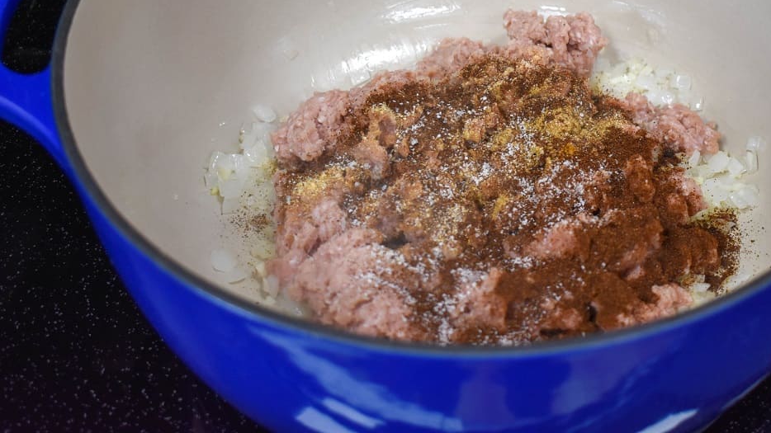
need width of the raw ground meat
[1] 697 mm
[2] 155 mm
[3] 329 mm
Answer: 2
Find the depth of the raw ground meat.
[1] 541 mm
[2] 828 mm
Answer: 1
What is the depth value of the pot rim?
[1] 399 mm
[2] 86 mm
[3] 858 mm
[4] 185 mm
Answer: 1
